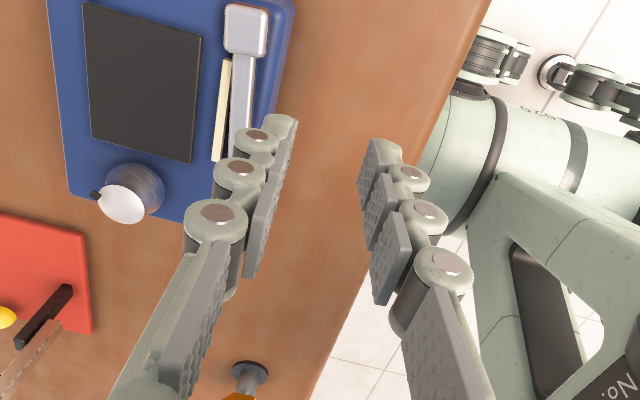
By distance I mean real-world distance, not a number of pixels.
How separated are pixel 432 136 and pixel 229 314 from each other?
387 millimetres

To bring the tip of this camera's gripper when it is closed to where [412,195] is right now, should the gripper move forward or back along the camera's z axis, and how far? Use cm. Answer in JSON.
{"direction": "back", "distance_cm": 2.0}

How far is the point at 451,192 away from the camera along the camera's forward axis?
2.037ft

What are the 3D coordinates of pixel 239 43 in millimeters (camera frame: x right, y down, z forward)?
(-51, -99, 247)

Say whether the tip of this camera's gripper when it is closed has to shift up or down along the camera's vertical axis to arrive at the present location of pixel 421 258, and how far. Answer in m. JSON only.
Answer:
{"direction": "down", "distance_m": 0.025}

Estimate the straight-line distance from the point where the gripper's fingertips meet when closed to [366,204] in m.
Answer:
0.02

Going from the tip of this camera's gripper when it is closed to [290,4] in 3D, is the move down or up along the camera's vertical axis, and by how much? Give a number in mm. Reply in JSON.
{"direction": "up", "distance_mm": 129}

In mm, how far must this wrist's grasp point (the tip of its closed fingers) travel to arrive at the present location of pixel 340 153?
213

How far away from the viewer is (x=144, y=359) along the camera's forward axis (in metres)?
0.07

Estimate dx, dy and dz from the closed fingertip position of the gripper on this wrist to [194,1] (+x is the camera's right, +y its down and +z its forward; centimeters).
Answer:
(-8.3, -11.7, 10.1)

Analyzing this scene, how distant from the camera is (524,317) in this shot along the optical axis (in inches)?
18.60

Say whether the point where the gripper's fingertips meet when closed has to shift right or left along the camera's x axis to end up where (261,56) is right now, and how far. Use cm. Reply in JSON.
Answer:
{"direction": "left", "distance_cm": 4.0}

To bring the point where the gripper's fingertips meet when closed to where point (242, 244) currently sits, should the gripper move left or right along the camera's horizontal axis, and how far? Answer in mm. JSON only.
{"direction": "left", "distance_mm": 22}

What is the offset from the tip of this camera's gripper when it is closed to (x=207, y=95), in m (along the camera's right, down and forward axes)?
(-0.084, -0.065, 0.134)

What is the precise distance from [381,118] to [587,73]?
0.61m

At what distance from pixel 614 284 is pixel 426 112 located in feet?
0.71

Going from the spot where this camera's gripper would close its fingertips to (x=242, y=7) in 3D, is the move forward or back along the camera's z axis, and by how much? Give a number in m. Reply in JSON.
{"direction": "forward", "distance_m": 0.088}

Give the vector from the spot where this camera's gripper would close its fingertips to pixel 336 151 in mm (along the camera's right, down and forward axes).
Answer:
(12, -34, 209)

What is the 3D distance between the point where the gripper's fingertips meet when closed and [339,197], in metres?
0.24

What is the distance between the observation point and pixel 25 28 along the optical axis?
0.32 meters
